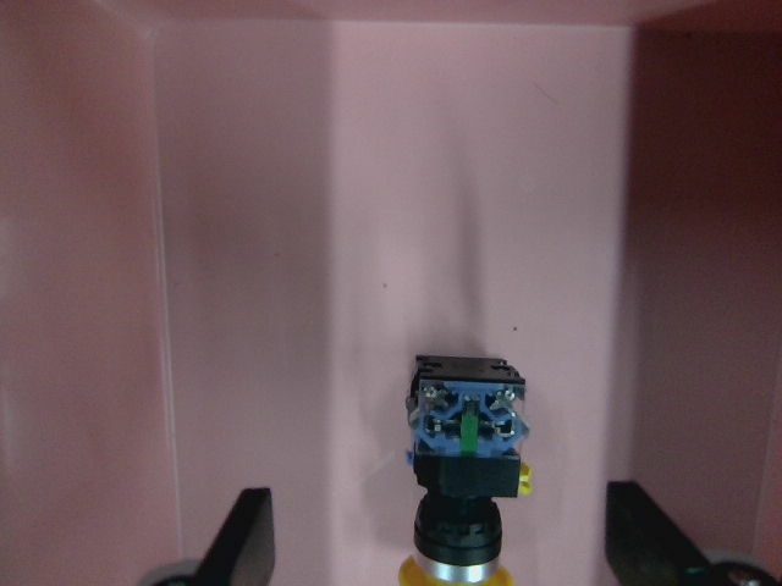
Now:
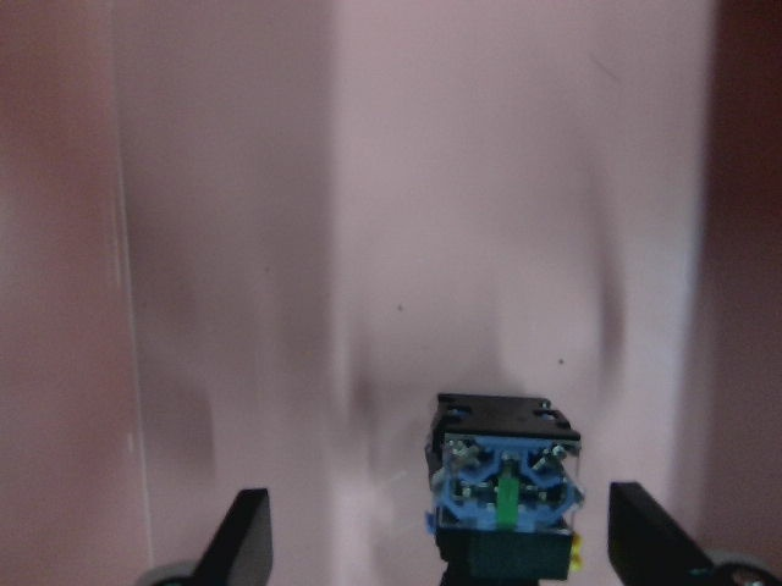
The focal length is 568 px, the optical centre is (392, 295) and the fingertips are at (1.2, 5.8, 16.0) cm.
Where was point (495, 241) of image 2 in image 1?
[461, 231]
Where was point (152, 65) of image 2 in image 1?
[186, 87]
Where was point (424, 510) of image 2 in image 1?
[405, 453]
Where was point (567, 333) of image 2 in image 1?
[519, 306]
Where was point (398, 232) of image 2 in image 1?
[384, 224]
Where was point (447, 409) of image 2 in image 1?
[422, 365]
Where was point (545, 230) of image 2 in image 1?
[501, 222]
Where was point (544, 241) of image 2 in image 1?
[500, 231]
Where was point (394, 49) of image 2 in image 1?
[380, 78]
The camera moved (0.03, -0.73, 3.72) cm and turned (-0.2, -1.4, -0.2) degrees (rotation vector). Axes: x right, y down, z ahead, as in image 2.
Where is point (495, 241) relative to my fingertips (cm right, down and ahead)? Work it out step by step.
Match in image 1: (461, 231)
Lens distortion: small
Without the rotation = (461, 231) rotated by (0.2, 1.4, 0.2) degrees = (475, 229)
Shift in x = 475 − 495 = -20 px
Pixels from centre = 475 − 392 = 83 px
Depth = (focal length × move right − pixels from centre × move ahead) / shift = (568 × 0.03 − 83 × 3.72) / (-20) = (17.04 − 308.76) / (-20) = -291.72 / (-20) = 14.6 cm
Right of the camera = (x − centre x) × depth / focal length = (495 − 392) × 14.6 / 568 = 2.6 cm
Down from the camera = (y − centre y) × depth / focal length = (241 − 295) × 14.6 / 568 = -1.4 cm
From the fingertips = (right, down, depth) − fingertips = (2.6, -1.4, 14.6) − (1.2, 5.8, 16.0) = (1.4, -7.2, -1.4) cm
Would closing now pinch that exact spot? no
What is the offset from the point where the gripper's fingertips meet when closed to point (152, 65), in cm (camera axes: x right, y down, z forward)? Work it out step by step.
Match in image 1: (186, 87)
Lens distortion: small
Without the rotation = (186, 87) rotated by (0.2, 1.4, 0.2) degrees = (202, 86)
Shift in x = 202 − 152 = 50 px
Pixels from centre = 202 − 392 = -190 px
Depth = (focal length × move right − pixels from centre × move ahead) / shift = (568 × 0.03 − (-190) × 3.72) / 50 = (17.04 − (-706.8)) / 50 = 723.84 / 50 = 14.5 cm
Right of the camera = (x − centre x) × depth / focal length = (152 − 392) × 14.5 / 568 = -6.1 cm
Down from the camera = (y − centre y) × depth / focal length = (65 − 295) × 14.5 / 568 = -5.9 cm
From the fingertips = (right, down, depth) − fingertips = (-6.1, -5.9, 14.5) − (1.2, 5.8, 16.0) = (-7.3, -11.7, -1.5) cm
Would closing now pinch that exact spot? no
